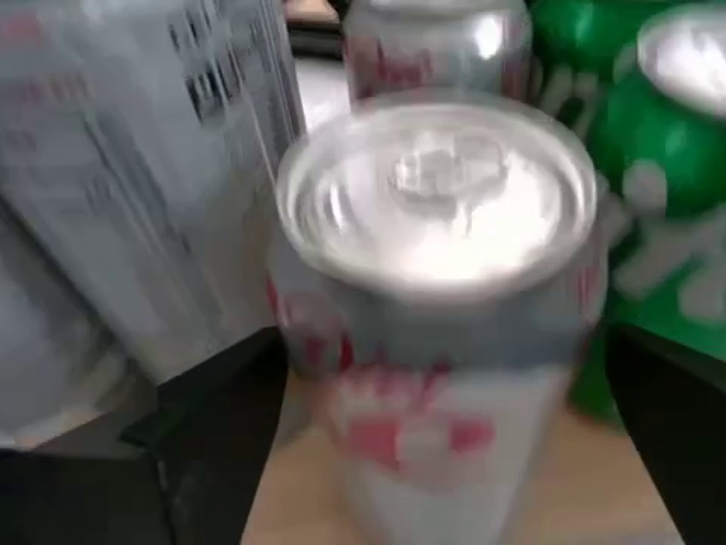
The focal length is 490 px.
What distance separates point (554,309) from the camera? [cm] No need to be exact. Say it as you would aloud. Eight centimetres.
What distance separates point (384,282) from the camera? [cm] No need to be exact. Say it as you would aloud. Seven centimetres.
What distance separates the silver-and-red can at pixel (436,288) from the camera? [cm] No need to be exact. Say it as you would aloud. Seven centimetres.
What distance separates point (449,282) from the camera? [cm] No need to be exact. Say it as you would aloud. Seven centimetres.
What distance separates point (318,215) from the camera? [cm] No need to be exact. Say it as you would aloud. Eight centimetres.
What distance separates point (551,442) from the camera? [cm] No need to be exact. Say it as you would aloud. Seventeen centimetres.
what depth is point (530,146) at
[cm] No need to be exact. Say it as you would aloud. Nine centimetres.
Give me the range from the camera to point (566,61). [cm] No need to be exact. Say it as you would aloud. Fifteen centimetres.
